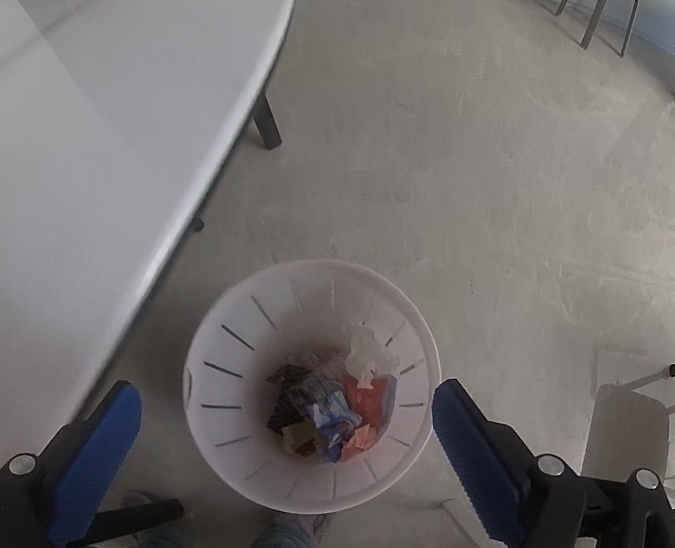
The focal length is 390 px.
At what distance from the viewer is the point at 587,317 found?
87.8 centimetres

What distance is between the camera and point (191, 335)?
34.97 inches

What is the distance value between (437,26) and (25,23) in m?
1.49

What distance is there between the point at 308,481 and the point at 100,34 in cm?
49.6

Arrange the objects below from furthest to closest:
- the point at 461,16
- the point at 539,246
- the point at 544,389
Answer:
the point at 461,16 > the point at 539,246 > the point at 544,389

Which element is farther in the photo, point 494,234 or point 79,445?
point 494,234

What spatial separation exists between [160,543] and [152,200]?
0.83 meters

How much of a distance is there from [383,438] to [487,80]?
1.27 meters

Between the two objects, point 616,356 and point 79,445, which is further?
point 616,356

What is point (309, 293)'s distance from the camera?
44.5cm

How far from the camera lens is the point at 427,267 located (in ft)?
3.08

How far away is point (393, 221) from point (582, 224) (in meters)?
0.59

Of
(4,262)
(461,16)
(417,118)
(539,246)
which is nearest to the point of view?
(4,262)

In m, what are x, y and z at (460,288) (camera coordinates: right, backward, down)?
(0.302, -0.916, 0.034)

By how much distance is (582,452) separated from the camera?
0.75 meters

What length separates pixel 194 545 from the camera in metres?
0.70

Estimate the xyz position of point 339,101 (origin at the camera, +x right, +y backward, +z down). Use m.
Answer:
(0.019, -1.154, -0.548)

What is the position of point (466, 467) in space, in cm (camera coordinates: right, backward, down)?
(3.3, -8.5, 4.7)

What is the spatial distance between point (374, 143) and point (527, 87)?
68.7cm

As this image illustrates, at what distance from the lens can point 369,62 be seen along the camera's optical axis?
1.23 meters

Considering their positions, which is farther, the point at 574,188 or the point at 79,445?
the point at 574,188

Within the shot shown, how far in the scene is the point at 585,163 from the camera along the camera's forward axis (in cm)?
106.0

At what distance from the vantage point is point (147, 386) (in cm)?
84.2
